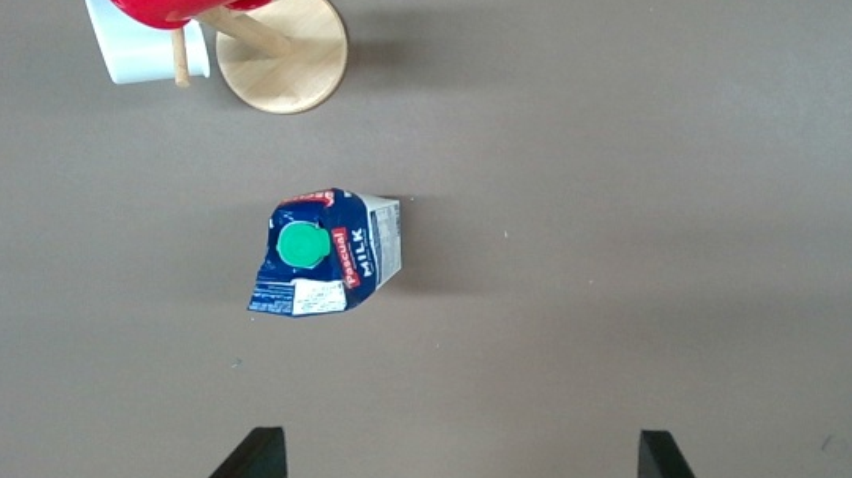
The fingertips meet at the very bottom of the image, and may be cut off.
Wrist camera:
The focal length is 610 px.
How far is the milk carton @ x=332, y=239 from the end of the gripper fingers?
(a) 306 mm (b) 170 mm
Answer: a
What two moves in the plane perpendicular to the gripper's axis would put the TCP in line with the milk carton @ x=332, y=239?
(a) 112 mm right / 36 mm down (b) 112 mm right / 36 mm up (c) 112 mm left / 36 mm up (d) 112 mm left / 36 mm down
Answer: c
